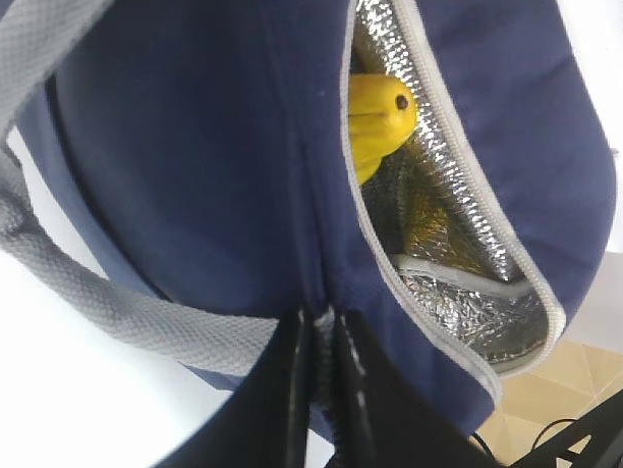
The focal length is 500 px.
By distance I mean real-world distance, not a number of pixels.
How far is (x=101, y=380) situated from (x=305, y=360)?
0.752 feet

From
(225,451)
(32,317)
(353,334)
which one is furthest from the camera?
(32,317)

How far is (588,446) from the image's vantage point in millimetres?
568

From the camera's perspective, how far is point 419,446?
0.07 metres

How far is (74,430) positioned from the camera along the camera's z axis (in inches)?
11.04

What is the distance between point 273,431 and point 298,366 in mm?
20

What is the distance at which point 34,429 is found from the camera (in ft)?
0.89

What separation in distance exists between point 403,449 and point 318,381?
0.141 feet

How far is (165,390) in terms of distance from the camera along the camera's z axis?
0.30m

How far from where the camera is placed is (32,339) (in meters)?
0.27

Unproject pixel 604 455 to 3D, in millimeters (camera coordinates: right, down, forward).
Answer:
(316, 238, 553)

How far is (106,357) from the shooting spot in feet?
0.94

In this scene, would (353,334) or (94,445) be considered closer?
(353,334)

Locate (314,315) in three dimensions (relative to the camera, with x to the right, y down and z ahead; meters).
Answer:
(0.001, 0.018, 0.112)

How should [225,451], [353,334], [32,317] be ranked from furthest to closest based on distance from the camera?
[32,317], [353,334], [225,451]

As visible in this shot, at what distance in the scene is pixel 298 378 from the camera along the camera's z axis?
89 millimetres

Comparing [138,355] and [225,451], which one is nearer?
[225,451]

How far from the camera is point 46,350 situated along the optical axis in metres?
0.27

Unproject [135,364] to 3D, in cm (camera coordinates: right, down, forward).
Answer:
(-10.1, 7.5, 29.4)

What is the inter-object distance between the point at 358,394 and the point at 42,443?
0.846 feet

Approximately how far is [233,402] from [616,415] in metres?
0.62
